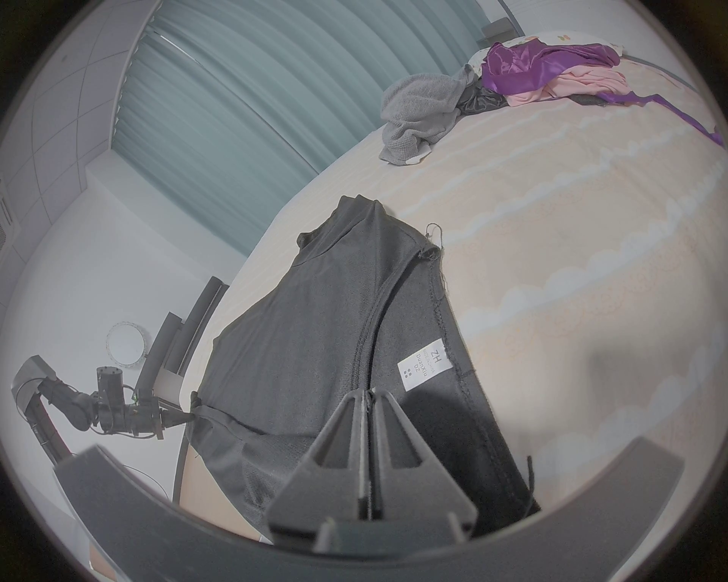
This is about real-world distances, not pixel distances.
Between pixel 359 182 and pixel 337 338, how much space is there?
37.1 cm

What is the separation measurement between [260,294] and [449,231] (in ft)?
1.326

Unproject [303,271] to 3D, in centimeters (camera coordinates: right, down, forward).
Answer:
(-9.2, -2.9, 28.9)

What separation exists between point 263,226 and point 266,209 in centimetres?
24.7

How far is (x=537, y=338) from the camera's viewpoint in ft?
0.251

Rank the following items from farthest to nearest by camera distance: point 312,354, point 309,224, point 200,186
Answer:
point 200,186 > point 309,224 > point 312,354

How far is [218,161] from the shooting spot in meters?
1.345

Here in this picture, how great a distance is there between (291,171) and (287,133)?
31.8cm

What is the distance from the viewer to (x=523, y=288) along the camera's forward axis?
9.3 centimetres

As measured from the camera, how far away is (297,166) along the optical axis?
140.1 centimetres

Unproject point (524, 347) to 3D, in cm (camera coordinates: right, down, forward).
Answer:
(8.0, 2.8, 7.9)

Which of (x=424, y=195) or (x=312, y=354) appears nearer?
(x=312, y=354)

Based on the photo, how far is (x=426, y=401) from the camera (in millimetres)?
94

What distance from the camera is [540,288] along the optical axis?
0.282 ft

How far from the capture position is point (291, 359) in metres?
0.191

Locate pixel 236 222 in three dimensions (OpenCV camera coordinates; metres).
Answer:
(-1.465, -0.791, 1.952)

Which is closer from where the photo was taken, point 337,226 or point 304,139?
point 337,226

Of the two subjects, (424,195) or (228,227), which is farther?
(228,227)

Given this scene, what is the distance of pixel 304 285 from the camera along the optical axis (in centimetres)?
26.4

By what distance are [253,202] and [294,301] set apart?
2009mm

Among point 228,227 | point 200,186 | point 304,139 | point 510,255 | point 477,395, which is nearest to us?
point 477,395

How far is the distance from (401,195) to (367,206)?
0.155 ft

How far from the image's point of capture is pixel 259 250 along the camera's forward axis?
2.804 ft
